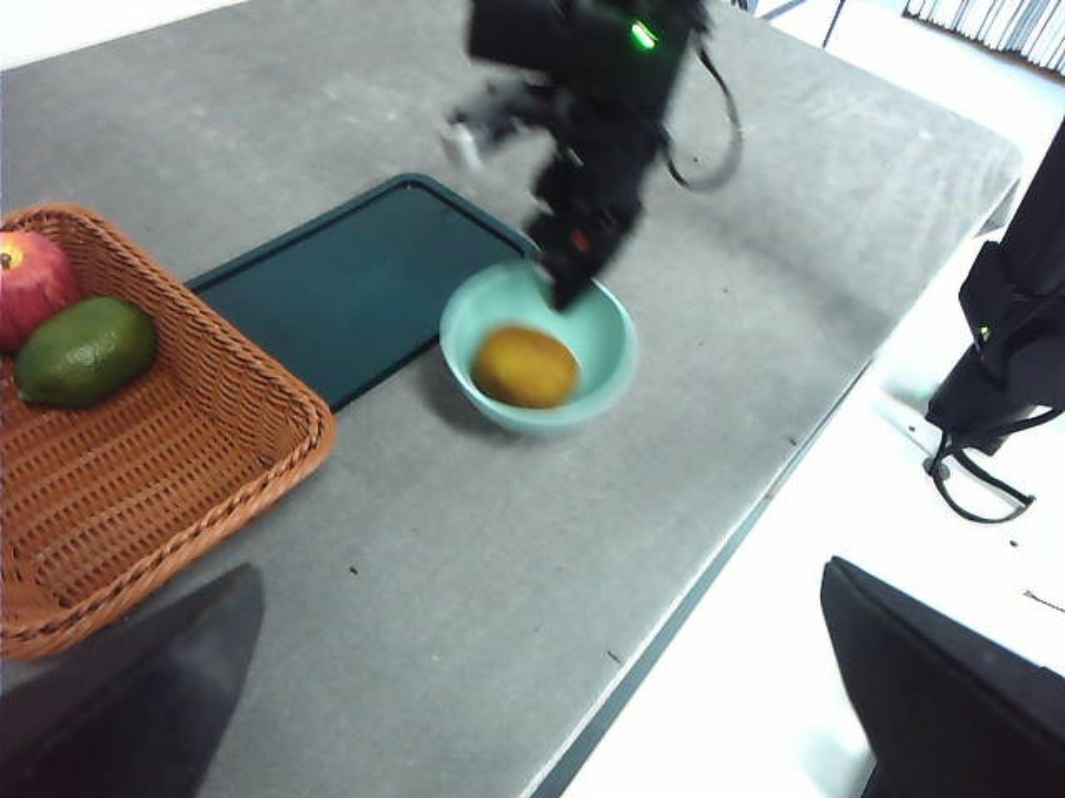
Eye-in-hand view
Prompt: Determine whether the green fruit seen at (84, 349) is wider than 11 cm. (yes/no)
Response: No.

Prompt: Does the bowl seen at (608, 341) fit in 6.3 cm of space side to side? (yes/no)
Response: No.

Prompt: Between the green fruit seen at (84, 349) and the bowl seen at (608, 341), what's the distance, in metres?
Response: Roughly 0.325 m in a straight line.

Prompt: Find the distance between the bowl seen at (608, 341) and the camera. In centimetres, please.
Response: Maybe 52.5 cm.

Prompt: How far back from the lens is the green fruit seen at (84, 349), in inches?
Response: Its depth is about 17.7 in.

